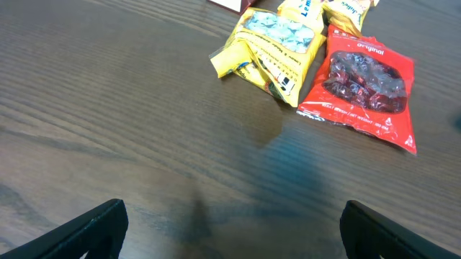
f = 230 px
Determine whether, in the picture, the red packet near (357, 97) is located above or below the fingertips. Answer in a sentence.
The red packet near (357, 97) appears above the fingertips in the picture.

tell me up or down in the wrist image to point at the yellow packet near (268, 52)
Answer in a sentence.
Judging by the wrist camera, the tool tip reaches alignment with the yellow packet near (268, 52) by moving up.

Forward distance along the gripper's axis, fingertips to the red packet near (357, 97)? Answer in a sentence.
The forward distance from the fingertips along the gripper's axis to the red packet near (357, 97) is 14.8 cm.

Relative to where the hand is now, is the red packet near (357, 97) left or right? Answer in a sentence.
Horizontally, the red packet near (357, 97) is offset from the gripper to the right.

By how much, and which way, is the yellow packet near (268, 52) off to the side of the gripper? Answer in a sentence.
The left/right gap between the gripper fingers and the yellow packet near (268, 52) measures 3.5 cm to the right.

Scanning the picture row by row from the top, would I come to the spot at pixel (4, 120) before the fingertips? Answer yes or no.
Yes.

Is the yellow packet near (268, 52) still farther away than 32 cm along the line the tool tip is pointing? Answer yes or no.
no

